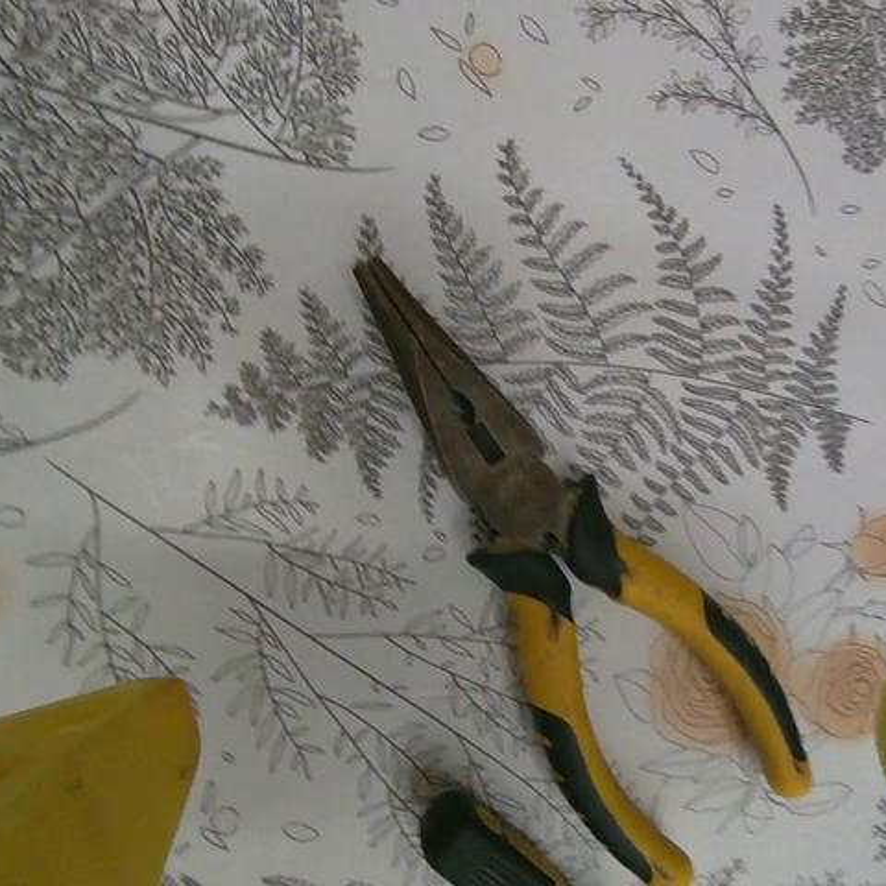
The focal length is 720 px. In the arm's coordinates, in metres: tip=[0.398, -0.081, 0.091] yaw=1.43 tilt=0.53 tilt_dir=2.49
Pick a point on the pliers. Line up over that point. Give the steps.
Pliers: pixel (545, 526)
Going straight down, the gripper lands at: (445, 596)
Offset right in the image: about 0.020 m
Offset up in the image: about 0.016 m
Image right, in the arm's axes = (cos(yaw), sin(yaw)) = (cos(1.43), sin(1.43)) = (0.140, 0.990)
Image up, in the arm's axes = (-sin(yaw), cos(yaw)) = (-0.990, 0.140)
Move = offset right * image right + offset up * image up = 0.020 * (0.140, 0.990) + 0.016 * (-0.990, 0.140) = (-0.013, 0.022) m
New position = tip + move = (0.398, -0.081) + (-0.013, 0.022) = (0.385, -0.059) m
Length of the move = sqrt((-0.013)^2 + 0.022^2) = 0.026 m
Lined up to begin with (within 0.02 m)? 0.026 >= 0.02, so no
